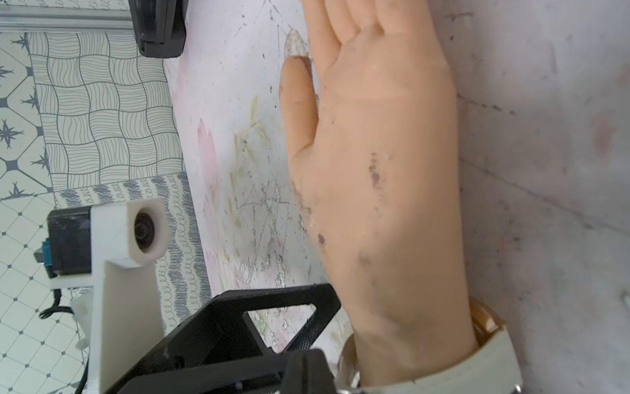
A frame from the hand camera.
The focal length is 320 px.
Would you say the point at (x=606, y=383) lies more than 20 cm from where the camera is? no
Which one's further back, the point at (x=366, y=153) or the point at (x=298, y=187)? the point at (x=298, y=187)
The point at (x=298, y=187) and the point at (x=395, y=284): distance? 5.6 cm
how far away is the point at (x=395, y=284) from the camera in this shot 9.9 cm
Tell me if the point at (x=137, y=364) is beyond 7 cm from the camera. yes
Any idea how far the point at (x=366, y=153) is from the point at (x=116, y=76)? 78.5 cm
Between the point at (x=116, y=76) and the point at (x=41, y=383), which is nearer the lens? the point at (x=41, y=383)
